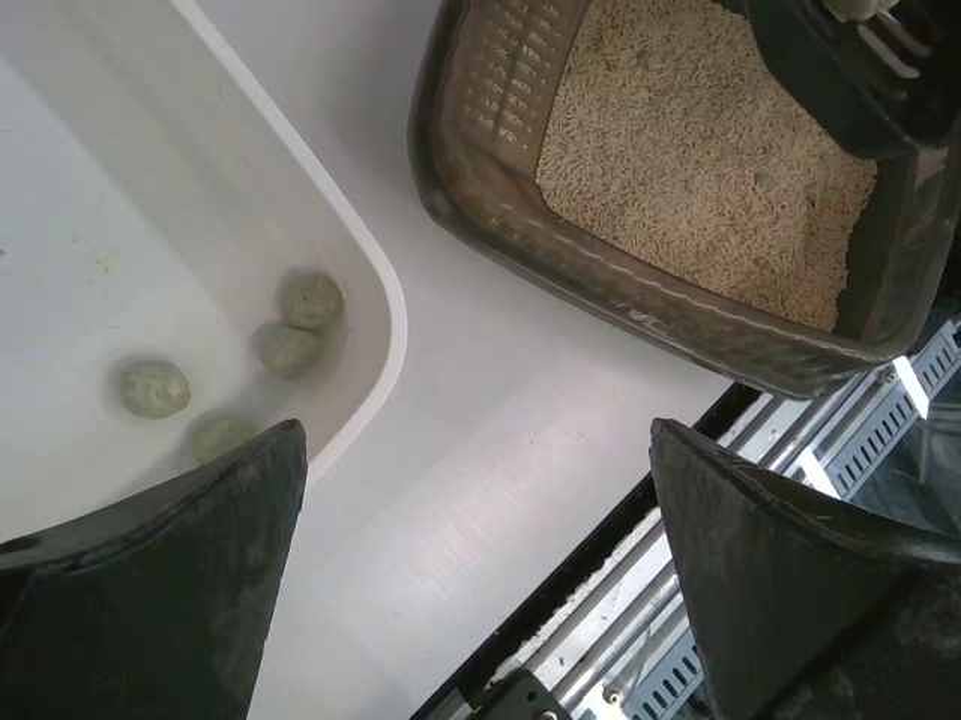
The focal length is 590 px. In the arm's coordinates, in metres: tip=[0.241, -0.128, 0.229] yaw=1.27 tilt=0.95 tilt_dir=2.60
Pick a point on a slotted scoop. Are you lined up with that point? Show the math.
Slotted scoop: pixel (876, 78)
Going straight down, the gripper lands at: (368, 404)
Gap right in the picture ≈ 0.162 m
Gap up in the picture ≈ 0.125 m
Picture right, in the arm's axes = (cos(yaw), sin(yaw)) = (cos(1.27), sin(1.27)) = (0.296, 0.955)
Picture up, in the arm's axes = (-sin(yaw), cos(yaw)) = (-0.955, 0.296)
Move = gap right * picture right + gap up * picture up = 0.162 * (0.296, 0.955) + 0.125 * (-0.955, 0.296) = (-0.071, 0.192) m
New position = tip + move = (0.241, -0.128) + (-0.071, 0.192) = (0.170, 0.064) m
Length of the move = sqrt((-0.071)^2 + 0.192^2) = 0.205 m
Lined up (within 0.02 m)? 0.205 >= 0.02, so no
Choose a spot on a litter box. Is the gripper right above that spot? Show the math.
Litter box: pixel (496, 60)
Going straight down, the gripper lands at: (368, 404)
Gap right in the picture ≈ 0.059 m
Gap up in the picture ≈ 0.185 m
Picture right, in the arm's axes = (cos(yaw), sin(yaw)) = (cos(1.27), sin(1.27)) = (0.296, 0.955)
Picture up, in the arm's axes = (-sin(yaw), cos(yaw)) = (-0.955, 0.296)
Move = gap right * picture right + gap up * picture up = 0.059 * (0.296, 0.955) + 0.185 * (-0.955, 0.296) = (-0.159, 0.111) m
New position = tip + move = (0.241, -0.128) + (-0.159, 0.111) = (0.082, -0.017) m
Length of the move = sqrt((-0.159)^2 + 0.111^2) = 0.194 m
Lined up (within 0.02 m)? 0.194 >= 0.02, so no
